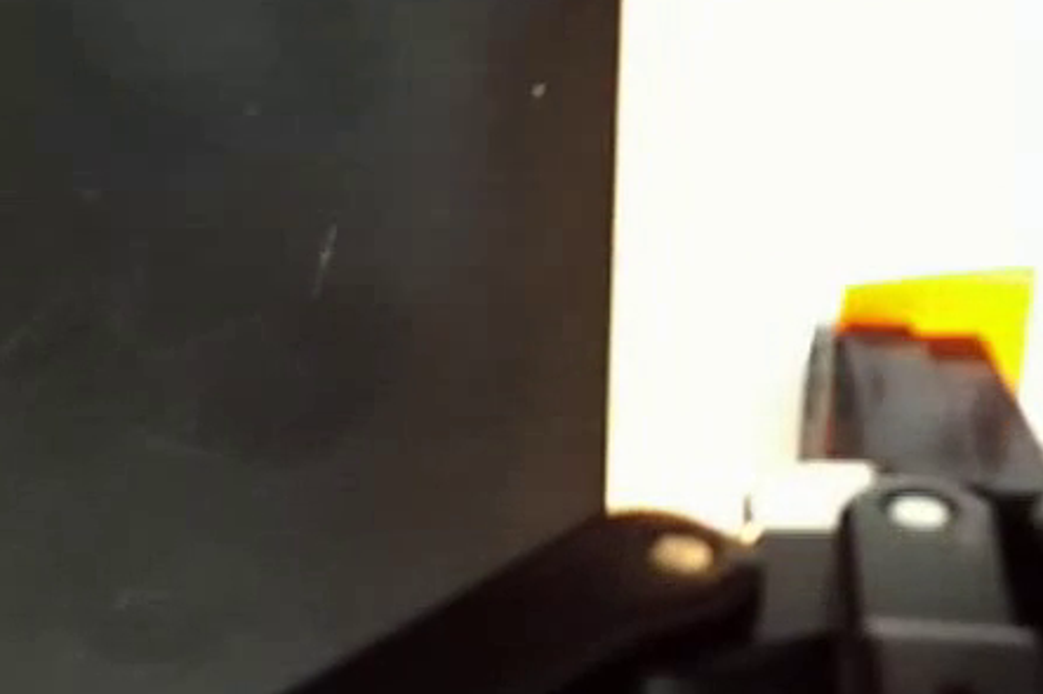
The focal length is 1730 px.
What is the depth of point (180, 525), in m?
0.198
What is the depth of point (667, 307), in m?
0.181
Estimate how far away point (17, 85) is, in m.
0.172
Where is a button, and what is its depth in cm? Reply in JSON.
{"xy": [978, 307], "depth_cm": 17.5}
